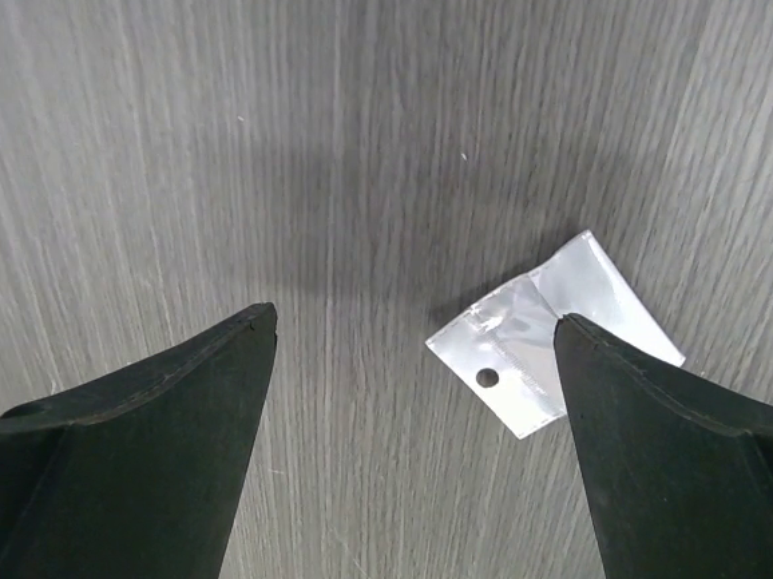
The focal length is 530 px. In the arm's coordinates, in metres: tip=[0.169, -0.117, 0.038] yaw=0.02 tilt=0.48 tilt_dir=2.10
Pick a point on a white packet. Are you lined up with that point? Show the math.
White packet: at (496, 346)
Spot straight below the gripper: (437, 276)
Offset right in the picture: about 0.022 m
Offset up in the picture: about -0.022 m
Picture right, in the arm's axes = (cos(yaw), sin(yaw)) = (cos(0.02), sin(0.02)) = (1.000, 0.020)
Picture up, in the arm's axes = (-sin(yaw), cos(yaw)) = (-0.020, 1.000)
Move = offset right * picture right + offset up * picture up = 0.022 * (1.000, 0.020) + (-0.022) * (-0.020, 1.000) = (0.022, -0.022) m
Target = tip + move = (0.169, -0.117) + (0.022, -0.022) = (0.191, -0.139) m
Distance to move = sqrt(0.022^2 + (-0.022)^2) = 0.031 m
Lined up (within 0.02 m)? 0.031 >= 0.02, so no
